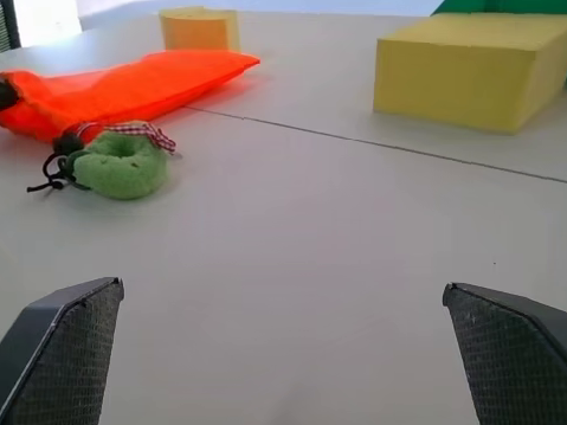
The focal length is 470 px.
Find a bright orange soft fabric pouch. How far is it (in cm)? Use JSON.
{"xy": [150, 88], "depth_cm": 35.8}
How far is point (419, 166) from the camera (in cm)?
25.9
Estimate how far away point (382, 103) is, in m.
0.326
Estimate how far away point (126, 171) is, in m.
0.252
